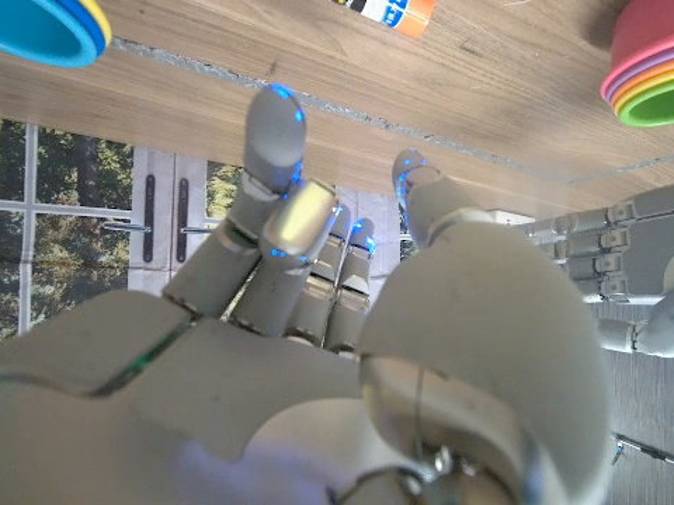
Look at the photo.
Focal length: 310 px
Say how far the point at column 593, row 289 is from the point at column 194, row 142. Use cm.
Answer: Close to 51.4 cm.
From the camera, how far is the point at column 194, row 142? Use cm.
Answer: 47.1 cm from the camera.
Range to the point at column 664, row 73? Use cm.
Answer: 16.2 cm, roughly.
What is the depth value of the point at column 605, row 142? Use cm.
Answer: Maybe 35.6 cm.
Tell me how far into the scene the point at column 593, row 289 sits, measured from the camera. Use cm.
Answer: 27.4 cm.
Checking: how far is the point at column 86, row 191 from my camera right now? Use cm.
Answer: Looks like 48.4 cm.
